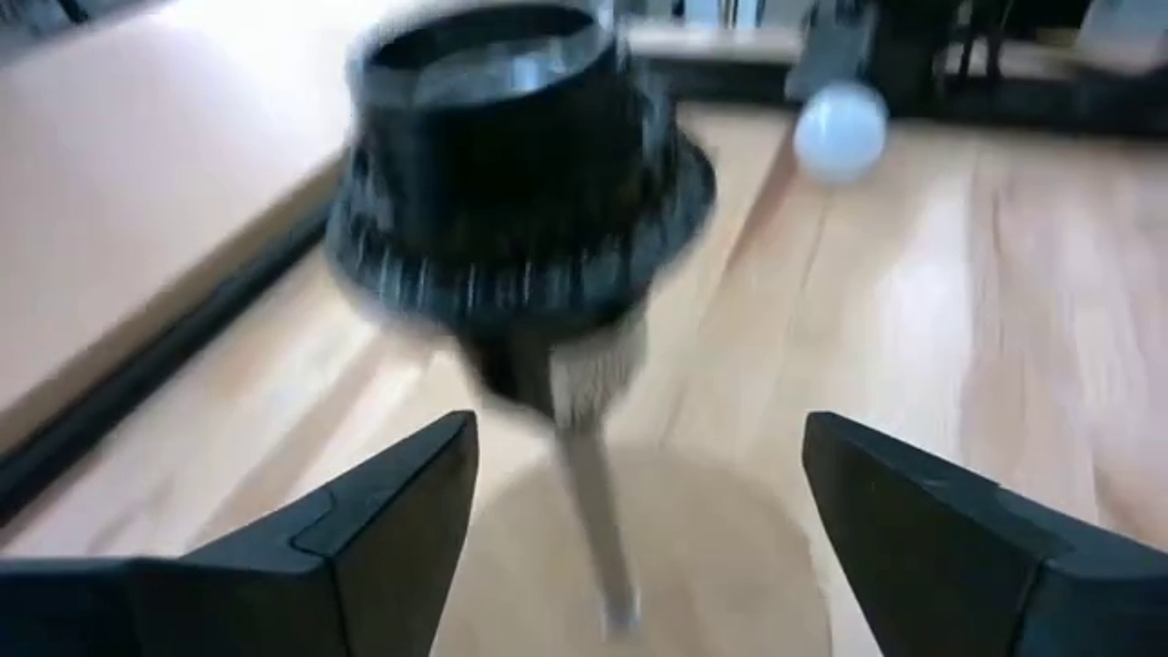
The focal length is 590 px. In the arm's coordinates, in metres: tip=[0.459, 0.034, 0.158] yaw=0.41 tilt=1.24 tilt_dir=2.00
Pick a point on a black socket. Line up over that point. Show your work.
Black socket: at (521, 156)
Spot straight below the gripper: (643, 436)
Offset right in the image ≈ -0.017 m
Offset up in the image ≈ 0.007 m
Image right, in the arm's axes = (cos(yaw), sin(yaw)) = (cos(0.41), sin(0.41)) = (0.917, 0.399)
Image up, in the arm's axes = (-sin(yaw), cos(yaw)) = (-0.399, 0.917)
Move = offset right * image right + offset up * image up = -0.017 * (0.917, 0.399) + 0.007 * (-0.399, 0.917) = (-0.018, 0.000) m
New position = tip + move = (0.459, 0.034) + (-0.018, 0.000) = (0.441, 0.034) m
Length of the move = sqrt((-0.018)^2 + 0.000^2) = 0.018 m
Already lined up (within 0.02 m)? 0.018 < 0.02, so yes
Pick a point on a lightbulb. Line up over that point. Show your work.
Lightbulb: at (840, 126)
Spot straight below the gripper: (643, 436)
Offset right in the image ≈ 0.163 m
Offset up in the image ≈ 0.348 m
Image right, in the arm's axes = (cos(yaw), sin(yaw)) = (cos(0.41), sin(0.41)) = (0.917, 0.399)
Image up, in the arm's axes = (-sin(yaw), cos(yaw)) = (-0.399, 0.917)
Move = offset right * image right + offset up * image up = 0.163 * (0.917, 0.399) + 0.348 * (-0.399, 0.917) = (0.011, 0.384) m
New position = tip + move = (0.459, 0.034) + (0.011, 0.384) = (0.470, 0.418) m
Length of the move = sqrt(0.011^2 + 0.384^2) = 0.384 m
Already lined up (within 0.02 m)? 0.384 >= 0.02, so no
